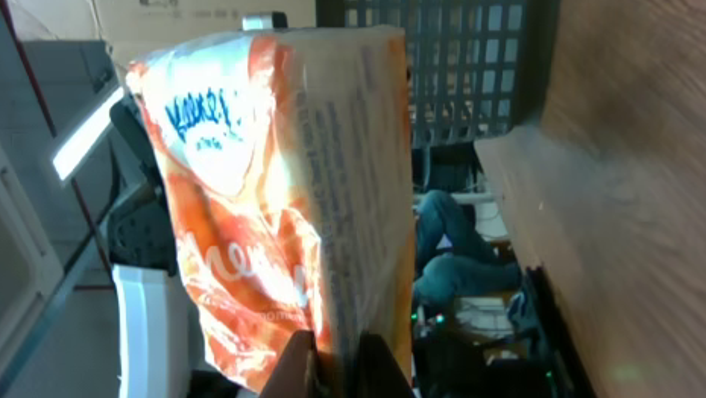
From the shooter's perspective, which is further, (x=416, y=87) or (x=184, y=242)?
(x=416, y=87)

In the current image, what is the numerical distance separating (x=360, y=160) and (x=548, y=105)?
535mm

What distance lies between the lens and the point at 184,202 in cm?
10.6

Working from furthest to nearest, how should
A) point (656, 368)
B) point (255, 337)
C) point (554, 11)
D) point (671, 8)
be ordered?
point (554, 11), point (656, 368), point (671, 8), point (255, 337)

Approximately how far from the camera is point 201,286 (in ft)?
0.37

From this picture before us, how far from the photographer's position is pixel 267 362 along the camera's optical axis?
4.32 inches

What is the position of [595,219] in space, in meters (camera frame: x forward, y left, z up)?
(0.458, -0.226, -0.019)

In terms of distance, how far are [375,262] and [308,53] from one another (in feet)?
0.13

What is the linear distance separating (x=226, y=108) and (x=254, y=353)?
5.6cm

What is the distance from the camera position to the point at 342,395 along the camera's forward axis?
8.6cm

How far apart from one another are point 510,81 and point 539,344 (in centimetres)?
30.8

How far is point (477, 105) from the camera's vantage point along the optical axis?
596 millimetres

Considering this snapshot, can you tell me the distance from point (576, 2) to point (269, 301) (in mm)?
502

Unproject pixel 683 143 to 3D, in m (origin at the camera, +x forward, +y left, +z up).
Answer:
(0.332, -0.225, 0.038)

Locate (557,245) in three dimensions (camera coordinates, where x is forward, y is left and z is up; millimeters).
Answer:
(546, -226, -51)

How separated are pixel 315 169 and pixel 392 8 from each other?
494 mm

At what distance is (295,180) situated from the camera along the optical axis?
8.2cm

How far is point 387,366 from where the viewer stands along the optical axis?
78 millimetres

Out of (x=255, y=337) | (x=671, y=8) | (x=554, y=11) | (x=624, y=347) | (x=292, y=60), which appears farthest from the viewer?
(x=554, y=11)

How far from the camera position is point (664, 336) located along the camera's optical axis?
0.36 metres

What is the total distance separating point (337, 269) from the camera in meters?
0.09

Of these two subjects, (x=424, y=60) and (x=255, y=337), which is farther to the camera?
(x=424, y=60)

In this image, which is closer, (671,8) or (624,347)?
(671,8)
